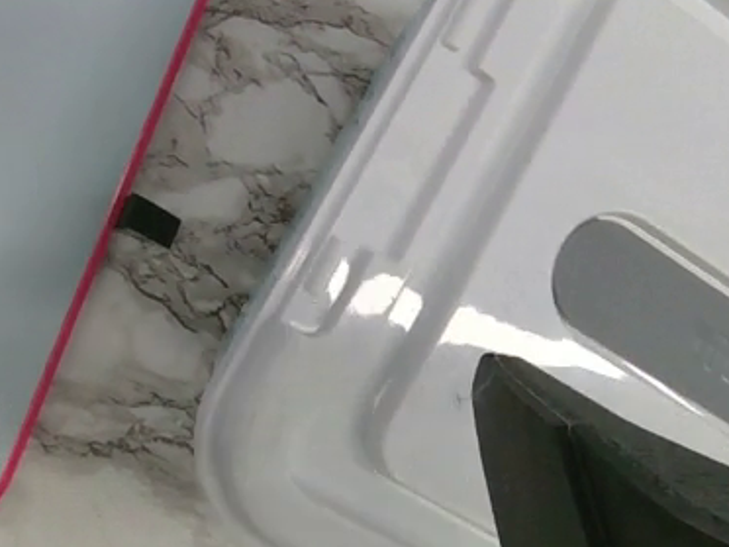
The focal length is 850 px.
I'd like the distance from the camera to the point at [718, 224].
24.7 cm
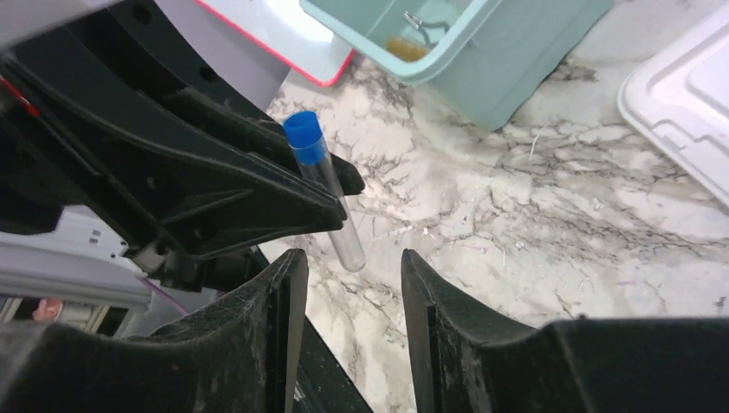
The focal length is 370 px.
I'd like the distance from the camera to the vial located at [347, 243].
17.0 cm
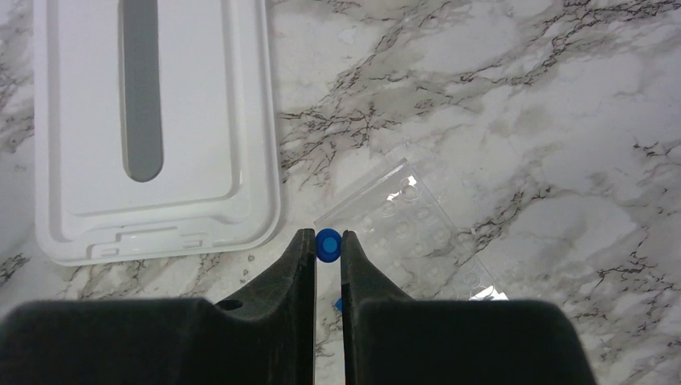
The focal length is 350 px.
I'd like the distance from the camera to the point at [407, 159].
26.3 cm
